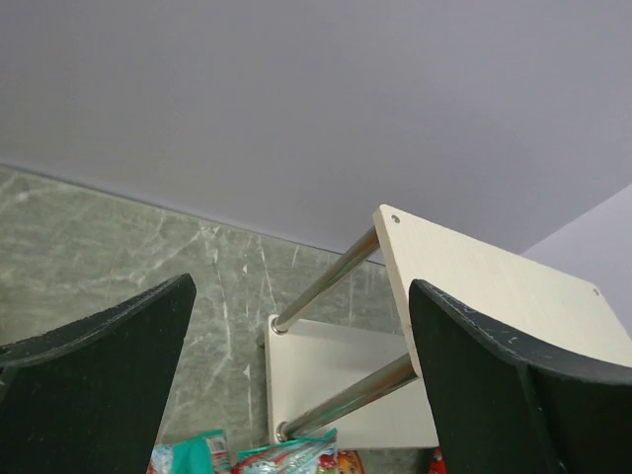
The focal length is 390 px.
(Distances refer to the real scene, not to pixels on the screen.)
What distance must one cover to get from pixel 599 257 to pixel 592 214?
0.10 m

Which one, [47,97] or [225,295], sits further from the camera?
[225,295]

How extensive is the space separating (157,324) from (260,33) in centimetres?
45.8

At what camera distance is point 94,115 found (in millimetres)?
546

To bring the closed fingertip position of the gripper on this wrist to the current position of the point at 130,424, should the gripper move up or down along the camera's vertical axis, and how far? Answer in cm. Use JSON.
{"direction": "down", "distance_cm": 3.1}

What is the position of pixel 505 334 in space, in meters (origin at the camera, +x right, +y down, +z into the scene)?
(0.045, 0.022, 0.090)

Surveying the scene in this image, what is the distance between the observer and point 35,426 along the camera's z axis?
0.219 ft

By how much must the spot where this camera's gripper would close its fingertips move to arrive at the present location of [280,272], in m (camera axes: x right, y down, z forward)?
(-0.062, 0.047, 0.625)

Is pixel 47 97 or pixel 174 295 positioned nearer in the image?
pixel 174 295

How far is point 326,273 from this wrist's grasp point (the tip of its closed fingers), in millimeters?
368

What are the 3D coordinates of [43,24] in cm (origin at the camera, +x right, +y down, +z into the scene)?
(-31.2, -24.8, 44.1)

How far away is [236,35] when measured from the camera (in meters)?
0.48

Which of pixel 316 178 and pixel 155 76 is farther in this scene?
pixel 316 178

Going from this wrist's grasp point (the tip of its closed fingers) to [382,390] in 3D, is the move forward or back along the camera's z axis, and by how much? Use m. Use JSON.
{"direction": "forward", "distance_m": 0.233}

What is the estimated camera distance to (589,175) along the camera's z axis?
29.81 inches

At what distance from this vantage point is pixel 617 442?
0.167ft

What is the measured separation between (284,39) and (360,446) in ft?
1.89

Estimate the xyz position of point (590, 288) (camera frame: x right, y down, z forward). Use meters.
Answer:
(0.469, 0.084, 0.651)

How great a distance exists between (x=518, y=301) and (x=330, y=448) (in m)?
0.31

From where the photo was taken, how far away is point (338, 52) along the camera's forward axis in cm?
51.0

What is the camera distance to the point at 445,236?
0.48 m

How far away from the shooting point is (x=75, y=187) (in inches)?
25.23

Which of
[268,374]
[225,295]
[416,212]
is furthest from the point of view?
[416,212]

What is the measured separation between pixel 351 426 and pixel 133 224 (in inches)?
19.03

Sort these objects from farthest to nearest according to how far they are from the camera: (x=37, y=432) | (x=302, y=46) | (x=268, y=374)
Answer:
(x=268, y=374) → (x=302, y=46) → (x=37, y=432)

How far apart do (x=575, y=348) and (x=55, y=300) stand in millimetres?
693

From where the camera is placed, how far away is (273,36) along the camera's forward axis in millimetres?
482
